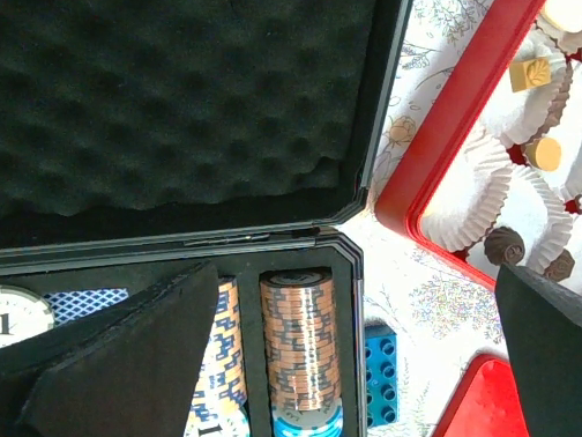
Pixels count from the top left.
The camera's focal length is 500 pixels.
### Would pulling the blue toy brick @ 381,336 to the left bring it closer to the centre of the photo? Answer in JSON.
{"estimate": "yes"}

### Rotating the image by a half turn, which half holds the blue toy brick @ 381,336, left or right? Answer in JSON.
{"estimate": "left"}

